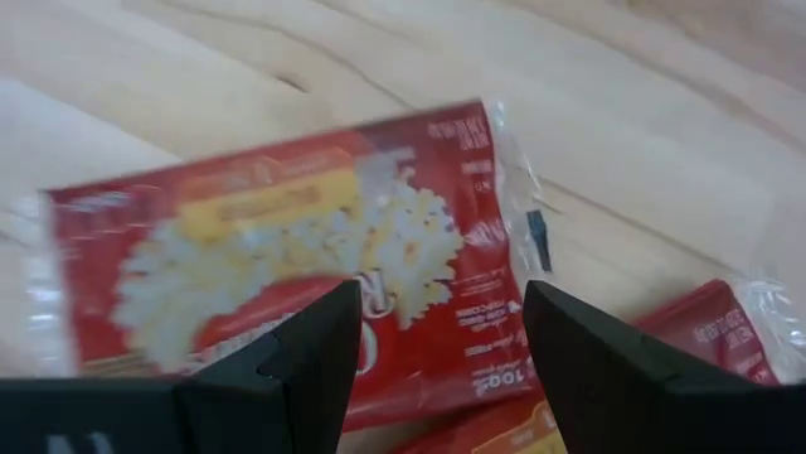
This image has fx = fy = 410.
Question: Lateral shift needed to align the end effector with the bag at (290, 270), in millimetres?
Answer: Left by 51 mm

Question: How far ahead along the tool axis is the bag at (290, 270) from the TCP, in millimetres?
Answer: Approximately 31 mm

